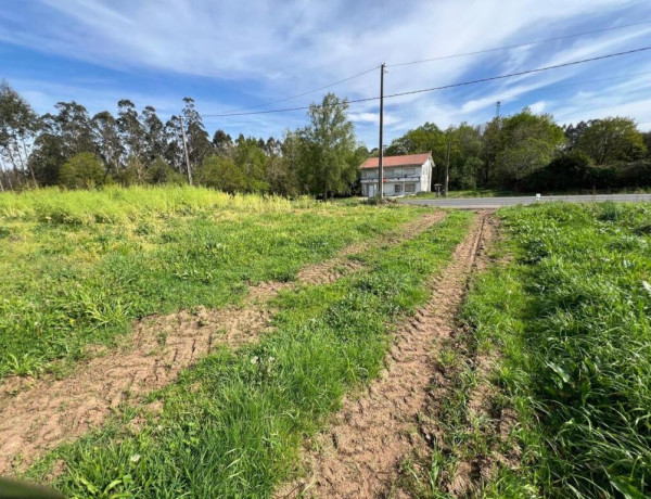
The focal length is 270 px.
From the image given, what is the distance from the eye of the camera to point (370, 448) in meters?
1.93

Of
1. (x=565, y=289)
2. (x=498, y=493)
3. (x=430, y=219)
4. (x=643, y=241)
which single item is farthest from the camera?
(x=430, y=219)

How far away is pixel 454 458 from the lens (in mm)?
1800

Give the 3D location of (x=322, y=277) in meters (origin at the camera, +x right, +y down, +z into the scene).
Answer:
(-0.05, 0.51, 4.96)

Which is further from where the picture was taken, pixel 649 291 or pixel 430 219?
pixel 430 219

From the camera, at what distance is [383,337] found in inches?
123

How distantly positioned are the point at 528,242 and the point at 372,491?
712 centimetres

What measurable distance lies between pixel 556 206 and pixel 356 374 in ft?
42.5

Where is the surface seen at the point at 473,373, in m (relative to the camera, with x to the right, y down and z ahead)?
(1.38, 1.16, 2.49)

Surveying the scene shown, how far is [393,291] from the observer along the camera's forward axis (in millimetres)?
4203

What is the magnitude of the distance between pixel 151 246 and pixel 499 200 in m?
25.5

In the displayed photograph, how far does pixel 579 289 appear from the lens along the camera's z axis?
349cm

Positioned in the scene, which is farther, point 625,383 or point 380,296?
point 380,296

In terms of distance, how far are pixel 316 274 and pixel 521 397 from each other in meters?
3.44

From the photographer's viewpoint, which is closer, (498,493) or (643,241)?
(498,493)

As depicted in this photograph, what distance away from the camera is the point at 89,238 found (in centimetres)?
677

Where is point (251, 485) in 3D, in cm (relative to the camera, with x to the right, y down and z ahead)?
(-45, 143, 162)

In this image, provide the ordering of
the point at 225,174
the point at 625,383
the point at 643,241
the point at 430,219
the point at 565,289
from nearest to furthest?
the point at 625,383
the point at 565,289
the point at 643,241
the point at 430,219
the point at 225,174

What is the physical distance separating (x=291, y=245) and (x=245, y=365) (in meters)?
4.16

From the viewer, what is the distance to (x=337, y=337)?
308cm

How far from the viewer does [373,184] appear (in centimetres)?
4366

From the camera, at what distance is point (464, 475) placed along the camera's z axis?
67.6 inches

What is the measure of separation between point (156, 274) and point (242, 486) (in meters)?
3.93
